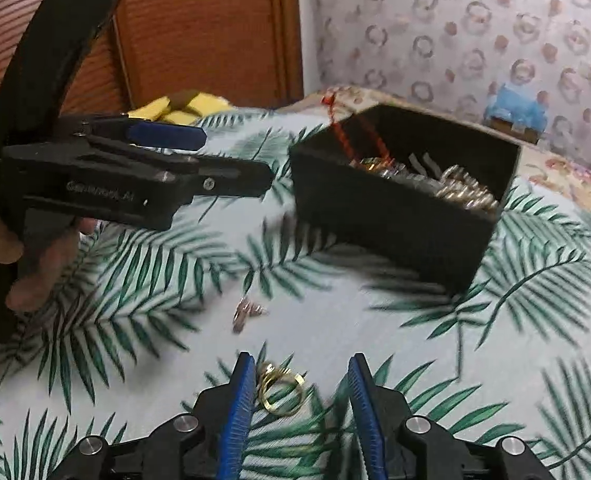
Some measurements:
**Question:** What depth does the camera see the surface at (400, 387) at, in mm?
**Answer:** 129 mm

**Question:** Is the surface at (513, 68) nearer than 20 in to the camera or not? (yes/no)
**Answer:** No

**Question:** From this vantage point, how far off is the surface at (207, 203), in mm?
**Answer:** 258 mm

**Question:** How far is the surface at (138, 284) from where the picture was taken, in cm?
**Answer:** 19.4 cm

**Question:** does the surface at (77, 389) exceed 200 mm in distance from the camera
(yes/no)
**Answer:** No

